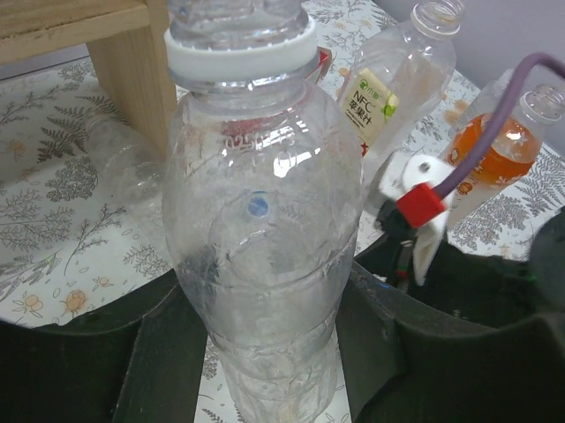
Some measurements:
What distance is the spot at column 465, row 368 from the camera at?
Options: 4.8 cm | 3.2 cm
4.8 cm

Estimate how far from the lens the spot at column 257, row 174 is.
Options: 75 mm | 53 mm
75 mm

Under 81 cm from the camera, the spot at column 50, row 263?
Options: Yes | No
Yes

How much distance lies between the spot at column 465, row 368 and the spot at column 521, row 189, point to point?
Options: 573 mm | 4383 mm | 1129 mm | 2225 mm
573 mm

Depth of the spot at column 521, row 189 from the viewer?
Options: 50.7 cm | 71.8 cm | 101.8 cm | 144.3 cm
50.7 cm

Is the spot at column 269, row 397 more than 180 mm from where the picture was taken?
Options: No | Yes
No

